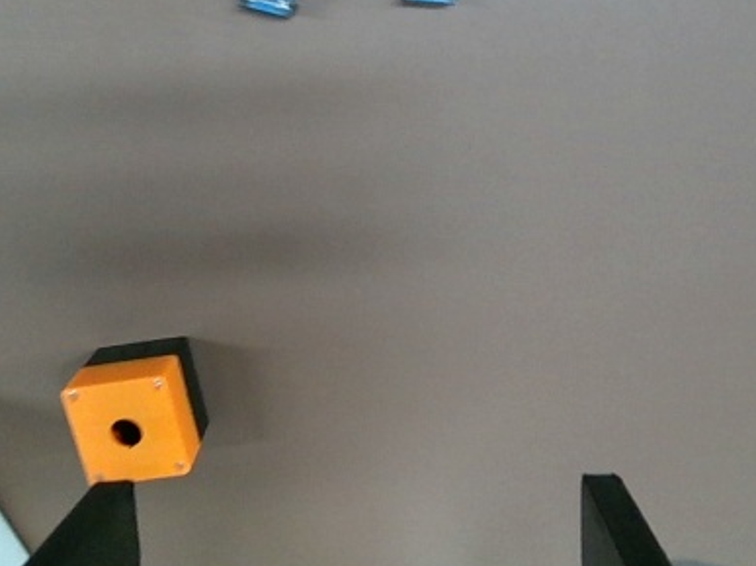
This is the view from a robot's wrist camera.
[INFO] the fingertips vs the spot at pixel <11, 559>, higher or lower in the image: Higher
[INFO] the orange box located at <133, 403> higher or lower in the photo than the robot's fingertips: Higher
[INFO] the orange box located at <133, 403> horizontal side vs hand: Left
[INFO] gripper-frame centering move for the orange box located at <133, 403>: 17.3 cm to the left, 10.7 cm down
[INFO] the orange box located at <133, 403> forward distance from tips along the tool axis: 33.9 cm
